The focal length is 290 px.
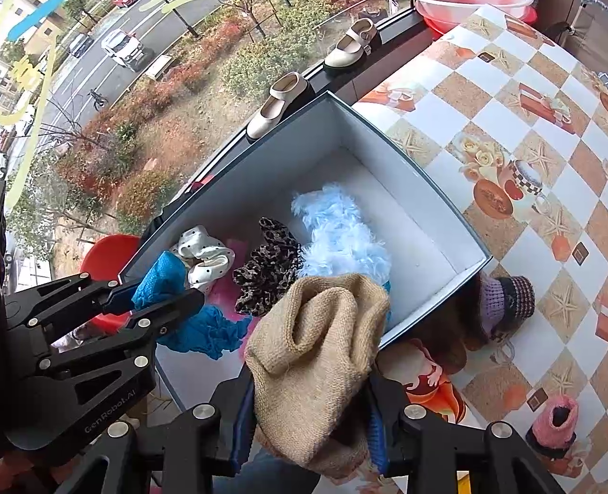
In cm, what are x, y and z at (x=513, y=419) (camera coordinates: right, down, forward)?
(22.8, 17.8, 21.3)

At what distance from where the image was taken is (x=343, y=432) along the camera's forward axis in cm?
8.5

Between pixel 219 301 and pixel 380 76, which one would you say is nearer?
pixel 219 301

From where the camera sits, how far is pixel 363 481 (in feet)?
0.785

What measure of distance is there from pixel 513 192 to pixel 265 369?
32.7 cm

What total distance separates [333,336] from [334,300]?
0.041ft

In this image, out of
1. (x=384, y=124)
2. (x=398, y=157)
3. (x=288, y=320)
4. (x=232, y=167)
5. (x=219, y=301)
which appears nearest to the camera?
(x=288, y=320)

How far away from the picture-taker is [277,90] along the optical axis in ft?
2.420

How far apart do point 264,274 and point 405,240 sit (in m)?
0.147

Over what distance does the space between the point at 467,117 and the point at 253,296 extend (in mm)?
332

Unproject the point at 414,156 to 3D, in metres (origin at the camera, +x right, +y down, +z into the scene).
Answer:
(0.126, -0.108, 0.312)

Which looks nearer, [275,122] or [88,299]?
[88,299]

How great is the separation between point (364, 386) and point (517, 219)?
0.290m

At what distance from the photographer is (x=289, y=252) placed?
28.7 cm

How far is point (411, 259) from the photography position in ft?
0.935

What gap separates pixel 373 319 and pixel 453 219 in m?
0.153

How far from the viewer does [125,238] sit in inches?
23.96

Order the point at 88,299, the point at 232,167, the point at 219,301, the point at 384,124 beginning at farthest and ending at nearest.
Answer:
the point at 384,124, the point at 219,301, the point at 232,167, the point at 88,299

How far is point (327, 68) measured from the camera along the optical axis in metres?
0.796

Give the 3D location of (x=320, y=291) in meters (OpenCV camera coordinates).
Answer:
(0.006, 0.016, 0.102)

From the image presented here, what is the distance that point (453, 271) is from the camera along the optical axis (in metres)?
0.271

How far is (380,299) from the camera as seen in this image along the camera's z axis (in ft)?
0.326
